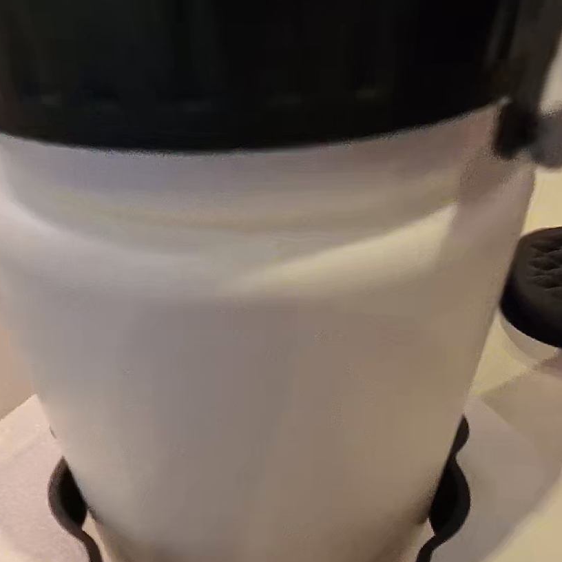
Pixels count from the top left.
Operator: How much distance separates the camera from the bottle at <248, 406>? Report lengths in cm.
Robot: 5.9 cm
Operator: Work out how far the point at <412, 131> is from the camera's viewpoint. Report lengths in cm.
Robot: 5.3 cm
Operator: need distance the bottle at <248, 406> to the point at <535, 543>
Report lengths in cm.
Robot: 5.3 cm
Operator: Where along the depth axis is the point at <348, 541>, counting from the camera? Report lengths in cm.
Robot: 7.6 cm
Operator: What's the 3D distance the point at <410, 340> to the point at <175, 327>? Report lengths in cm.
Robot: 2.5 cm
